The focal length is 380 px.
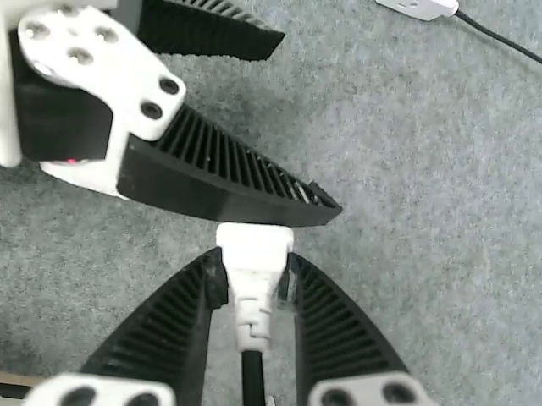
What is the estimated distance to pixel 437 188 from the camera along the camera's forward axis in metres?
0.307

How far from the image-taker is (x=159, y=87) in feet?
0.319

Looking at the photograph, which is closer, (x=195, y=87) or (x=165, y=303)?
(x=165, y=303)

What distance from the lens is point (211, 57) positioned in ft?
0.845

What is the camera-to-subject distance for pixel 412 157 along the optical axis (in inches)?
11.78

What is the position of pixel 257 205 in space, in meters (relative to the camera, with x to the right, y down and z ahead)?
(-0.002, 0.002, 0.105)

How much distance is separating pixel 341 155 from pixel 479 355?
0.219m

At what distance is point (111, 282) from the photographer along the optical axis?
0.845 feet

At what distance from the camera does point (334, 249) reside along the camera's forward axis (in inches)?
11.54

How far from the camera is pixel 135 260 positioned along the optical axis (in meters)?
0.260

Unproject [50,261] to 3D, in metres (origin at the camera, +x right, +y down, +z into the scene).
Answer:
(-0.138, 0.040, 0.247)

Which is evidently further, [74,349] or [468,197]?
[468,197]

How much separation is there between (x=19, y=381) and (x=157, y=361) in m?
0.233

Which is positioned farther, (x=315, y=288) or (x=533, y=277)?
(x=533, y=277)

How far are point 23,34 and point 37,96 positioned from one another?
0.014 m

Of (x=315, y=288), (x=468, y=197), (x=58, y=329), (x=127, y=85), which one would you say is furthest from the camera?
(x=468, y=197)

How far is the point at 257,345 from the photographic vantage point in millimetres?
111

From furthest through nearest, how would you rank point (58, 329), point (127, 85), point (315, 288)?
point (58, 329)
point (315, 288)
point (127, 85)

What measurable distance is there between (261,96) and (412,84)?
0.118 m

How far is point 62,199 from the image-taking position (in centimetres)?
24.4

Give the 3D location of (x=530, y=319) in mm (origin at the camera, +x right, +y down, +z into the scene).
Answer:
(237, 108, 345)

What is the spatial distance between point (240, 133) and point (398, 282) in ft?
0.566

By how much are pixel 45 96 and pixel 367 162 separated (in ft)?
0.790
